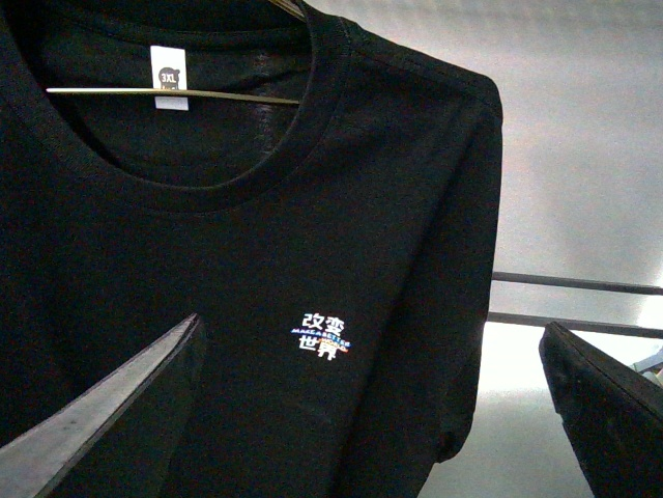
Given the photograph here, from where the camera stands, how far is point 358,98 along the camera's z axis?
224 mm

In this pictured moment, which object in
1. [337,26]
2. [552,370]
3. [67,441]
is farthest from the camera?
[337,26]

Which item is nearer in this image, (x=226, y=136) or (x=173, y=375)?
(x=173, y=375)

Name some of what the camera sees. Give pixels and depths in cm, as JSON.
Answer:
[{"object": "thin bar", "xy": [228, 95], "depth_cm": 23.2}, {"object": "T-shirt", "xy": [311, 208], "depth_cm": 25.2}]

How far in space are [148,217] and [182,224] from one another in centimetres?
1.9

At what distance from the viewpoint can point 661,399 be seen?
0.073 m

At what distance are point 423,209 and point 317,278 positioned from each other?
81mm

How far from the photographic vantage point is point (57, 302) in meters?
0.259

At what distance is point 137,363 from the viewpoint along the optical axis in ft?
0.263

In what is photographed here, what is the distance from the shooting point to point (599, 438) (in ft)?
0.267

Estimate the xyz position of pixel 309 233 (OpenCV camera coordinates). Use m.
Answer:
(-0.014, -0.013, 0.259)

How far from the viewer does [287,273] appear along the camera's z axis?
0.268m

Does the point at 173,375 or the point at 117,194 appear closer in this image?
the point at 173,375

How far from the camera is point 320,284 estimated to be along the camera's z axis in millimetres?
274

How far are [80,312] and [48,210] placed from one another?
2.68 inches

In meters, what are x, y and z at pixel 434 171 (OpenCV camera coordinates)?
(0.061, -0.049, 0.244)

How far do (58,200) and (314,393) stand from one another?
212 mm

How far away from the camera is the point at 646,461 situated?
0.233ft
